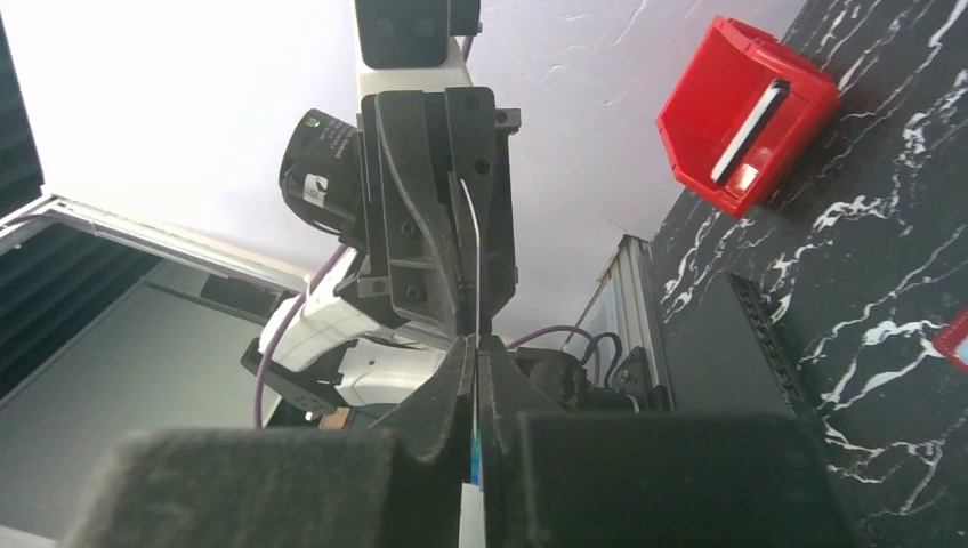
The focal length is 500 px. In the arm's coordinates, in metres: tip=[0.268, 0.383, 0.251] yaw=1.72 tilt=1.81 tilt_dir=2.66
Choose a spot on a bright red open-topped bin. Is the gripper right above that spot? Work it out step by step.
Bright red open-topped bin: at (764, 109)
Where the gripper would land: right of the image
Gap right in the image ~ 0.181 m, ignoring height (the point only appears left of the landing spot because of the viewpoint)
Gap up in the image ~ 0.264 m
Image right, in the arm's axes = (cos(yaw), sin(yaw)) = (cos(1.72), sin(1.72)) = (-0.149, 0.989)
Image up, in the arm's axes = (-sin(yaw), cos(yaw)) = (-0.989, -0.149)
Move = gap right * image right + gap up * image up = 0.181 * (-0.149, 0.989) + 0.264 * (-0.989, -0.149) = (-0.288, 0.140) m
New position = tip + move = (0.268, 0.383) + (-0.288, 0.140) = (-0.020, 0.523) m
Distance to move = sqrt((-0.288)**2 + 0.140**2) = 0.320 m
Lined up (within 0.02 m)? 0.320 >= 0.02, so no
